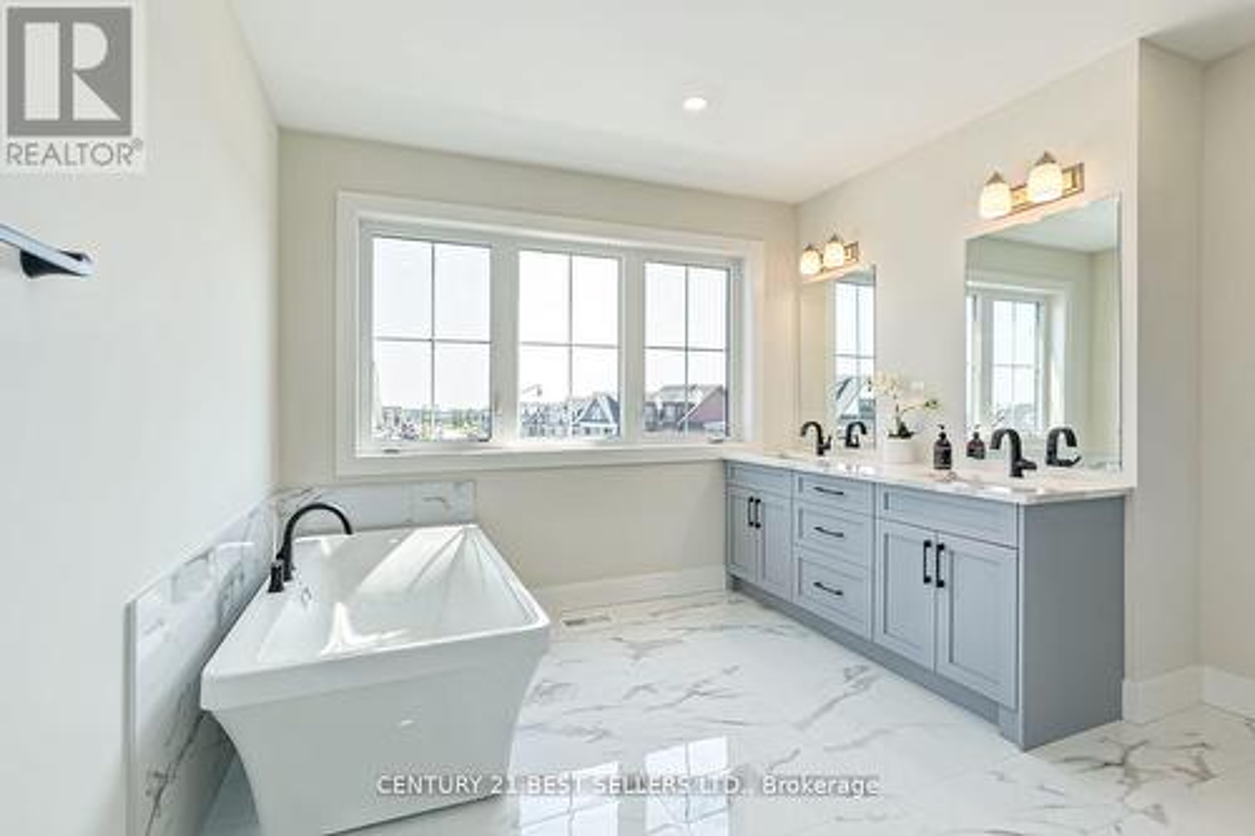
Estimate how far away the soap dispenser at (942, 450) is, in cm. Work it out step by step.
Edge pixels: (943, 424), (942, 470)
True size ≈ 21.8 cm
Apparent size = √((943 - 942)² + (470 - 424)²) = 46 px
Focal length ≈ 610 px
Depth = focal length × true size / apparent size = 610 × 21.8 / 46 = 289.1 cm
